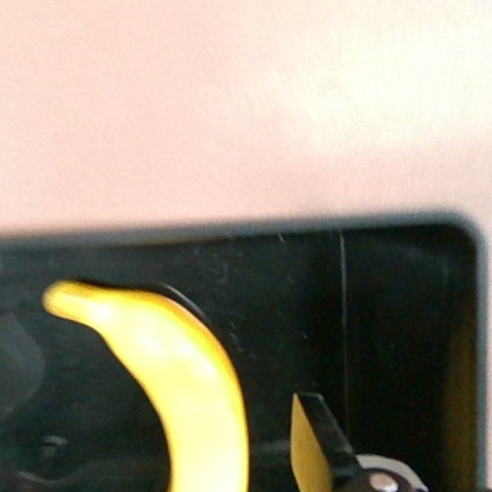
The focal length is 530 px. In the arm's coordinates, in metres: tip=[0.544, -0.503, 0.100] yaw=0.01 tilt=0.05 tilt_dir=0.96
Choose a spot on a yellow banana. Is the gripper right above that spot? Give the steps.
Yellow banana: pixel (161, 342)
Where the gripper would land: (143, 357)
Offset right in the image ≈ 0.008 m
Offset up in the image ≈ 0.007 m
Image right, in the arm's axes = (cos(yaw), sin(yaw)) = (cos(0.01), sin(0.01)) = (1.000, 0.010)
Image up, in the arm's axes = (-sin(yaw), cos(yaw)) = (-0.010, 1.000)
Move = offset right × image right + offset up × image up = 0.008 × (1.000, 0.010) + 0.007 × (-0.010, 1.000) = (0.008, 0.007) m
Target = tip + move = (0.544, -0.503) + (0.008, 0.007) = (0.552, -0.496) m
Distance to move = √(0.008² + 0.007²) = 0.011 m
Lined up (within 0.02 m)? 0.011 < 0.02, so yes
